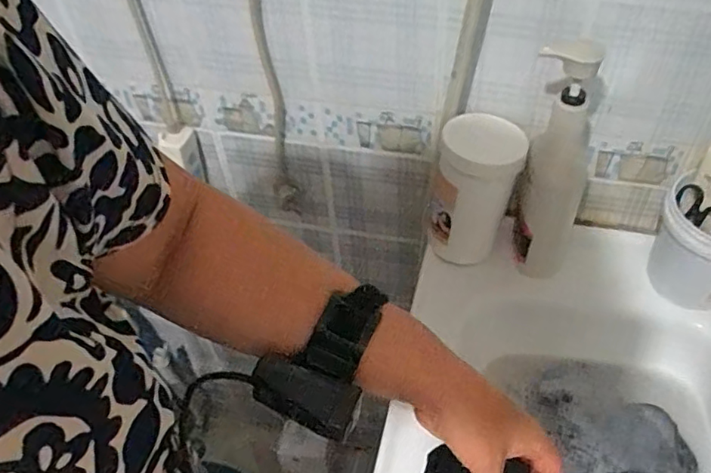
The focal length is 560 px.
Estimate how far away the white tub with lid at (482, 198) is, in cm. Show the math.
Edge pixels: (489, 114), (456, 265)
Physical size ≈ 18.4 cm
Size in pixels = √((489 - 456)² + (265 - 114)²) = 155 px
Distance = focal length × physical size / size in pixels = 560 × 18.4 / 155 = 66.5 cm
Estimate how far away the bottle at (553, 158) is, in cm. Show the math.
Edge pixels: (577, 40), (535, 277)
Physical size ≈ 26.1 cm
Size in pixels = √((577 - 535)² + (277 - 40)²) = 241 px
Distance = focal length × physical size / size in pixels = 560 × 26.1 / 241 = 60.6 cm
